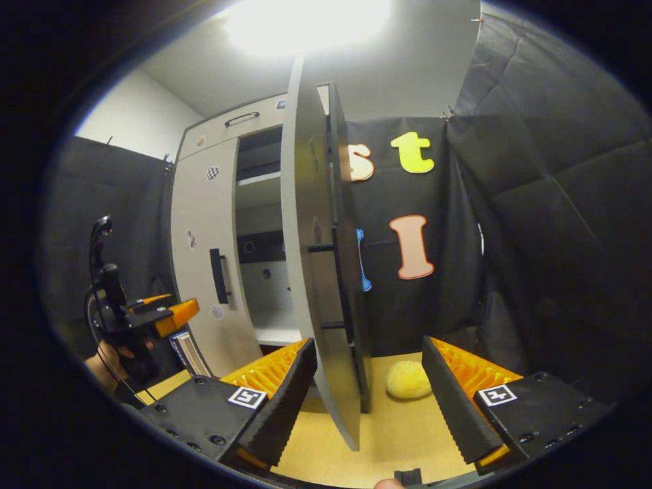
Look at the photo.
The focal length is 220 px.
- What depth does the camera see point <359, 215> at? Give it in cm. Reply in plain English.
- Point <359, 215> has a depth from the camera of 103.1 cm.
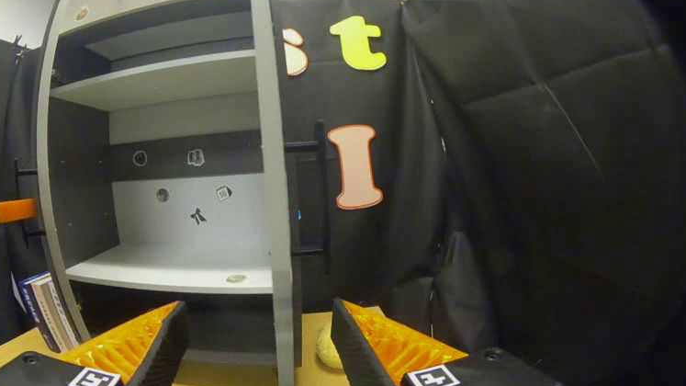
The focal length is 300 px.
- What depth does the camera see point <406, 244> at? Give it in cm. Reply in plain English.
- Point <406, 244> has a depth from the camera of 111.5 cm.
